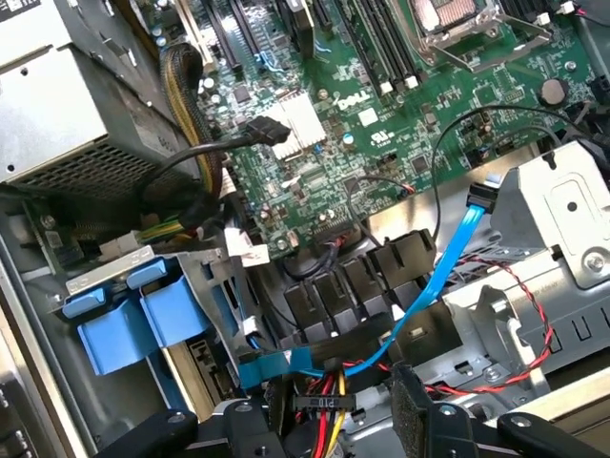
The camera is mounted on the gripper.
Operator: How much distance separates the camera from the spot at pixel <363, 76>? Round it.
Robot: 31 centimetres
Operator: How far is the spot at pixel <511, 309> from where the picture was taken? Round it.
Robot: 17 centimetres
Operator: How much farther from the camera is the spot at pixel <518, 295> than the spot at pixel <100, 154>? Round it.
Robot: 4 centimetres
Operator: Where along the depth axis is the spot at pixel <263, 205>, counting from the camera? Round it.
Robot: 30 centimetres
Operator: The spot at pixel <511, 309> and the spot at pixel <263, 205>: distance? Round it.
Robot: 19 centimetres
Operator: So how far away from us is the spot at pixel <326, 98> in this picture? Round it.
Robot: 31 centimetres
